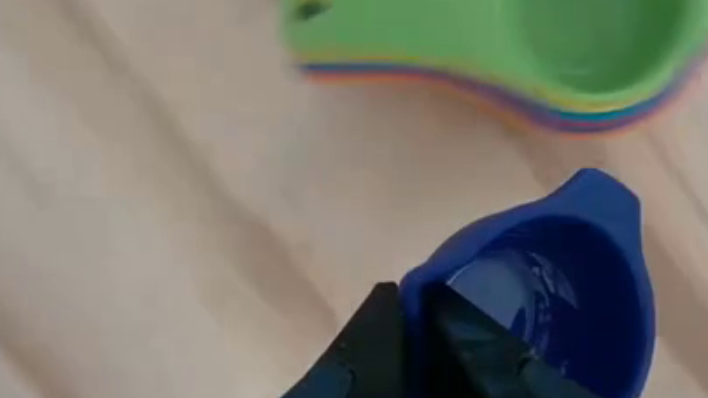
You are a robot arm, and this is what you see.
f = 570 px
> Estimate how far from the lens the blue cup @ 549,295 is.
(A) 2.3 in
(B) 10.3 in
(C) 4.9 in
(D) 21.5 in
(C)
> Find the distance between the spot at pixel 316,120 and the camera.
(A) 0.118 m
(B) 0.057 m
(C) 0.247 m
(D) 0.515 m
(C)
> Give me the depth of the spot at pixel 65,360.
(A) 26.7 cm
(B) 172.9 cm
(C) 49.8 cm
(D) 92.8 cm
(A)
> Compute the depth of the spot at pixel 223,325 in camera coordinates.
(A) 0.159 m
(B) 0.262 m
(B)
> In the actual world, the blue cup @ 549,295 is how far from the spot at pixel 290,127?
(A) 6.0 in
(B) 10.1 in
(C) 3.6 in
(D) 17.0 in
(A)
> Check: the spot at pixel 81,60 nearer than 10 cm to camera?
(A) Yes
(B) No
(B)
